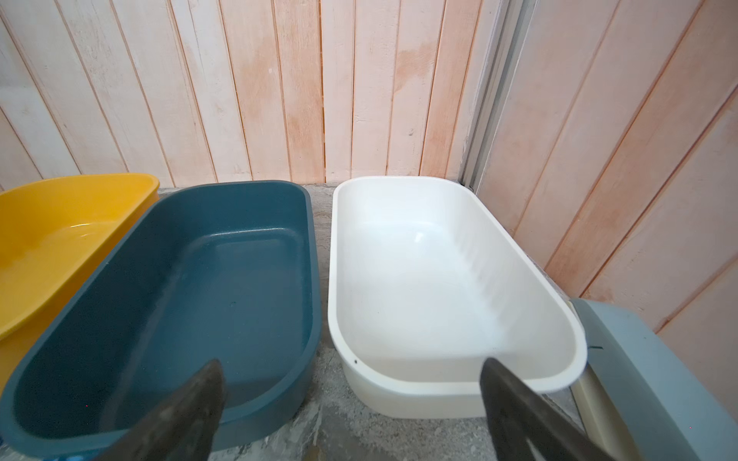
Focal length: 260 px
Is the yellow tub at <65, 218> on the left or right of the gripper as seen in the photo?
left
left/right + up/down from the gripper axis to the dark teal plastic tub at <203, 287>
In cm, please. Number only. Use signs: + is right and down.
-14.7, 8.3
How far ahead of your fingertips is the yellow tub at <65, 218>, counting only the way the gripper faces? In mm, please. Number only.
239
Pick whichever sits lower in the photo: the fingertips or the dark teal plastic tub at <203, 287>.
the fingertips
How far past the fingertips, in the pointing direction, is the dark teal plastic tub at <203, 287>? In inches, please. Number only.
5.8
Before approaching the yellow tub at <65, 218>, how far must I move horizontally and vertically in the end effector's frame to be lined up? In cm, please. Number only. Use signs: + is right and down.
-36.1, 5.2
